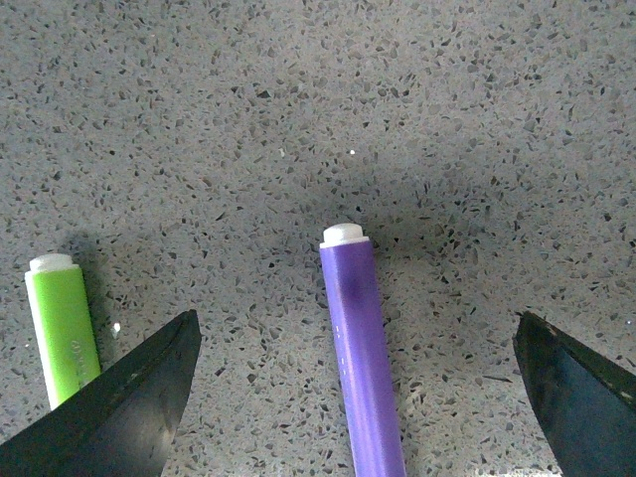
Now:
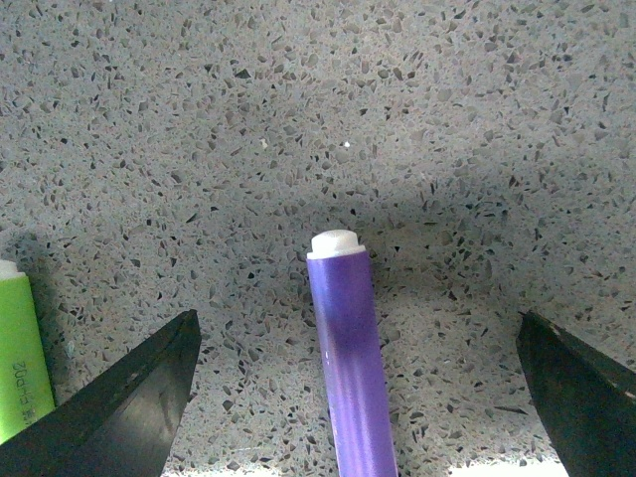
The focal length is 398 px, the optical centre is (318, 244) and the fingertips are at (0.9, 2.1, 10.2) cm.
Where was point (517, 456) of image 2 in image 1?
[504, 420]
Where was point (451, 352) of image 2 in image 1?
[445, 328]
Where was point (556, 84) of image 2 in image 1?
[529, 99]
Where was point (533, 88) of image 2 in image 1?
[509, 103]
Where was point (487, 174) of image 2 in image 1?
[472, 175]
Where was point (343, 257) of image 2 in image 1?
[350, 247]
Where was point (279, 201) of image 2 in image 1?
[295, 200]
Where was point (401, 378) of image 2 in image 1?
[401, 352]
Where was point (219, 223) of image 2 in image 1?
[243, 220]
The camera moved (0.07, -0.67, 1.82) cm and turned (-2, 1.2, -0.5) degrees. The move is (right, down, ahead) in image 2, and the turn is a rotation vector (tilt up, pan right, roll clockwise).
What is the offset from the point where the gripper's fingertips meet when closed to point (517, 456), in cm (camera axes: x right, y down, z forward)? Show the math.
In image 1: (504, 420)
Lens distortion: small
Without the rotation = (504, 420) rotated by (2, -1.2, 0.5) degrees = (490, 404)
Shift in y = 404 − 456 = -52 px
Pixels from centre = 404 − 244 = 160 px
Depth = (focal length × move down − pixels from centre × move ahead) / shift = (398 × (-0.67) − 160 × 1.82) / (-52) = (-266.66 − 291.2) / (-52) = -557.86 / (-52) = 10.7 cm
Right of the camera = (x − centre x) × depth / focal length = (517 − 318) × 10.7 / 398 = 5.3 cm
Down from the camera = (y − centre y) × depth / focal length = (456 − 244) × 10.7 / 398 = 5.7 cm
Offset = (right, down, depth) − fingertips = (5.3, 5.7, 10.7) − (0.9, 2.1, 10.2) = (4.4, 3.6, 0.5) cm
Between the fingers? no
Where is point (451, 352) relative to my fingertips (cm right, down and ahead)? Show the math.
In image 1: (445, 328)
Lens distortion: small
Without the rotation = (445, 328) rotated by (2, -1.2, 0.5) degrees = (434, 314)
Shift in y = 314 − 352 = -38 px
Pixels from centre = 314 − 244 = 70 px
Depth = (focal length × move down − pixels from centre × move ahead) / shift = (398 × (-0.67) − 70 × 1.82) / (-38) = (-266.66 − 127.4) / (-38) = -394.06 / (-38) = 10.4 cm
Right of the camera = (x − centre x) × depth / focal length = (451 − 318) × 10.4 / 398 = 3.5 cm
Down from the camera = (y − centre y) × depth / focal length = (352 − 244) × 10.4 / 398 = 2.8 cm
Offset = (right, down, depth) − fingertips = (3.5, 2.8, 10.4) − (0.9, 2.1, 10.2) = (2.6, 0.7, 0.2) cm
Between the fingers? maybe
